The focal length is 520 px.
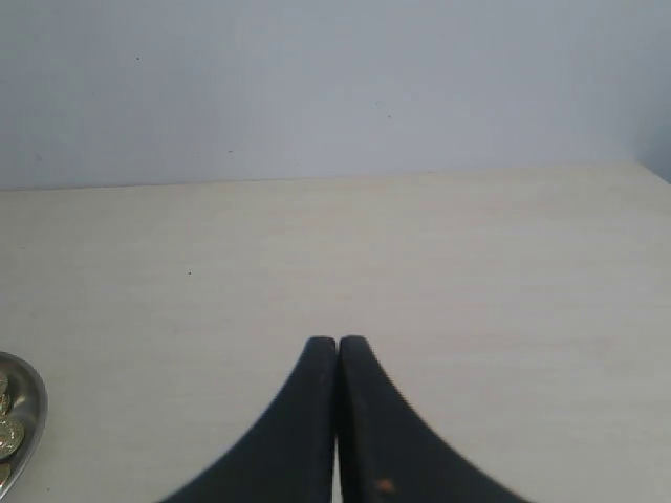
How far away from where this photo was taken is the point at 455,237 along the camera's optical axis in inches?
20.88

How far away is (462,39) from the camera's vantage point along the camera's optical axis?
57.5 centimetres

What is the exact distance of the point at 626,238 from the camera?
0.515m

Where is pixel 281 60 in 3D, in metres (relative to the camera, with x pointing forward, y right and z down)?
(0.585, -0.059, -0.193)

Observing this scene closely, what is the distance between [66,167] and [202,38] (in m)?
0.254

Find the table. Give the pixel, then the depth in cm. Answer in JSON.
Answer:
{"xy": [472, 262], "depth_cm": 48.9}

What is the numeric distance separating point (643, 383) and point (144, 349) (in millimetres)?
363

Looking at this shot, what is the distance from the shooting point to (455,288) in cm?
45.5

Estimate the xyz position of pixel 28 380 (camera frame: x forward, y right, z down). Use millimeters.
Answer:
(357, -209, 102)

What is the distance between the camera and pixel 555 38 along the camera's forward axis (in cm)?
57.7

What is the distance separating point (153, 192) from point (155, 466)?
0.412 metres

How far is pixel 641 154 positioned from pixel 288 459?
2.413ft

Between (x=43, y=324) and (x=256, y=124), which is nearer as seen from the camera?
(x=43, y=324)

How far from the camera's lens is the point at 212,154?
25.83 inches

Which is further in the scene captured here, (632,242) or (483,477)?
(632,242)

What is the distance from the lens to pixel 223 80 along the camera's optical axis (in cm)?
59.8

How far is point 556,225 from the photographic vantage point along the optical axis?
54.1 cm

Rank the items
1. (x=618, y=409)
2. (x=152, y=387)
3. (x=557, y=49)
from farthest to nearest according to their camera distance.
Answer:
(x=557, y=49)
(x=152, y=387)
(x=618, y=409)
